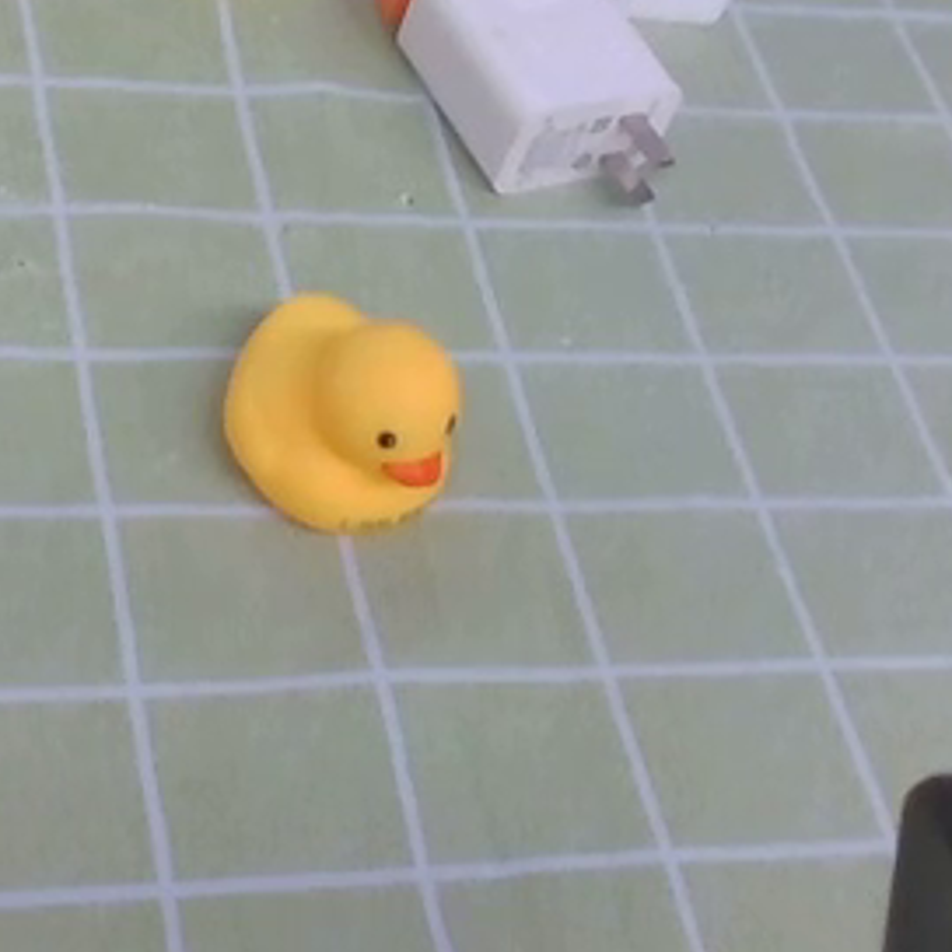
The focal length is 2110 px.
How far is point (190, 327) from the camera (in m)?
0.450
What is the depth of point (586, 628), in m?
0.425
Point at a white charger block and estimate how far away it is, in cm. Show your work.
Pixel: (523, 50)
Endpoints: (453, 128), (622, 15)
Apparent size = sqrt((622 - 453)^2 + (128 - 15)^2) = 203 px
True size: about 4.9 cm
Depth = focal length * true size / apparent size = 2110 * 4.9 / 203 = 50.9 cm
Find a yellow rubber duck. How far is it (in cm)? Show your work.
Pixel: (337, 400)
Endpoints: (303, 524), (377, 320)
Apparent size = sqrt((377 - 303)^2 + (524 - 320)^2) = 217 px
True size: about 4.3 cm
Depth = focal length * true size / apparent size = 2110 * 4.3 / 217 = 41.8 cm
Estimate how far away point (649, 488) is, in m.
0.452
